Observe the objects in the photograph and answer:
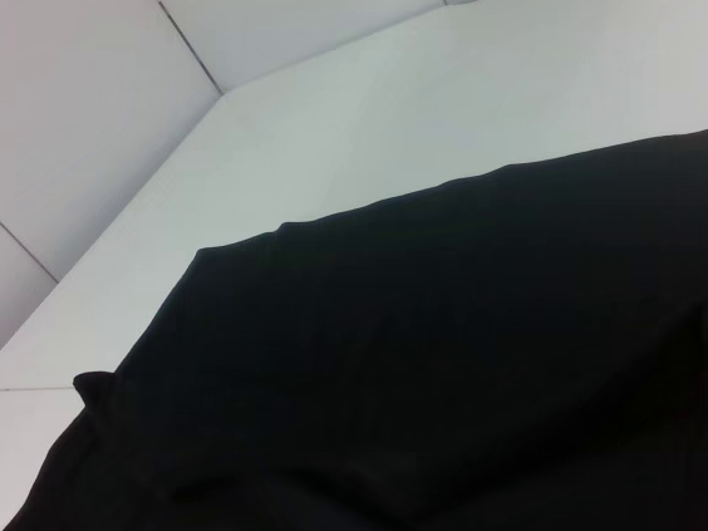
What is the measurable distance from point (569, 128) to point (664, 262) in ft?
0.633

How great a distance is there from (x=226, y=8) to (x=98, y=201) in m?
0.318

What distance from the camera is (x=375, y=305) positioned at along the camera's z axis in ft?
1.777

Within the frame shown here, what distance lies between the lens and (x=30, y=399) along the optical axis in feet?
2.373

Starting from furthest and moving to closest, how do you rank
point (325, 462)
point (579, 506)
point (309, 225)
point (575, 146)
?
point (309, 225)
point (575, 146)
point (325, 462)
point (579, 506)

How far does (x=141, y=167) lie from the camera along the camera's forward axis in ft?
3.538

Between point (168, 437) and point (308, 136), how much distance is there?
431mm

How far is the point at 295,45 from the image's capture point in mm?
1069

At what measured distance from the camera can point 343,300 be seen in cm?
56.9

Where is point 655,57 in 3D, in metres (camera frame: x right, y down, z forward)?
(0.237, -0.164, 0.608)

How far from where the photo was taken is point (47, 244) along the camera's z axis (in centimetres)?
97.3

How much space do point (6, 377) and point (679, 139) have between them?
26.57 inches

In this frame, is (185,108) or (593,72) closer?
(593,72)

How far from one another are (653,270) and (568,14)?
1.350 ft

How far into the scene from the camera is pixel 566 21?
2.435 ft

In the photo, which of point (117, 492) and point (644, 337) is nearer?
point (644, 337)

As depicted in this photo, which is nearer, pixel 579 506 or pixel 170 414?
pixel 579 506

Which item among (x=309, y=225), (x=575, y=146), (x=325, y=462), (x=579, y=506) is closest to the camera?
(x=579, y=506)

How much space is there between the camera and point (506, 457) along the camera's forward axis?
0.380 m

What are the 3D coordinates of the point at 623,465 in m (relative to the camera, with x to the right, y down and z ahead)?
(0.120, 0.089, 0.344)

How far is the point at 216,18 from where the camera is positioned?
1.076 meters

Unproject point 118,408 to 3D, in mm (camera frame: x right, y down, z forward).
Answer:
(-191, 116, 616)

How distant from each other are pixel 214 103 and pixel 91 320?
19.40 inches
